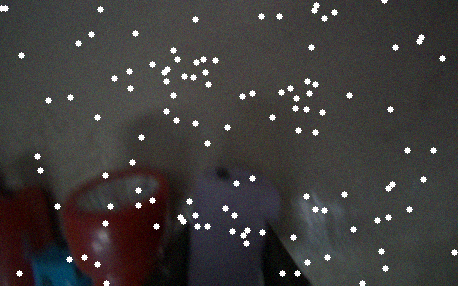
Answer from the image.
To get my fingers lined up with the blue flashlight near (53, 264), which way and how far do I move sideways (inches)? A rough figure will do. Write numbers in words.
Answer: Left by four inches
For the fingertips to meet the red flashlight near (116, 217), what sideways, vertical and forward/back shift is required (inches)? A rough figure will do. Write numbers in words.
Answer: Left by two inches, up by one inch, back by one inch
